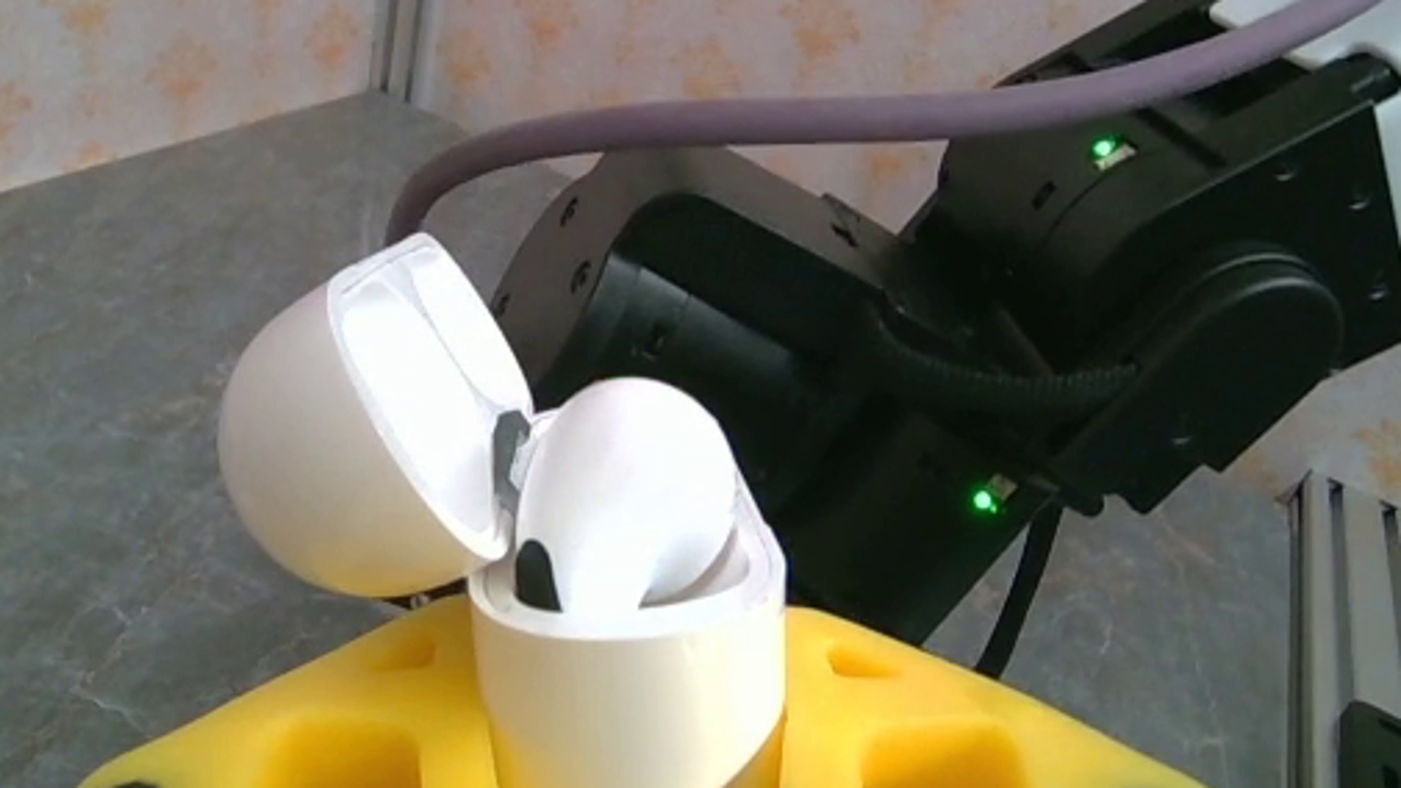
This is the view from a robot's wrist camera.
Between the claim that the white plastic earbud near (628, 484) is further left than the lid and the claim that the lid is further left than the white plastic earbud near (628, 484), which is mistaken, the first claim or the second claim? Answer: The first claim.
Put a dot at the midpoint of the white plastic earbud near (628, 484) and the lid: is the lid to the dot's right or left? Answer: Left.
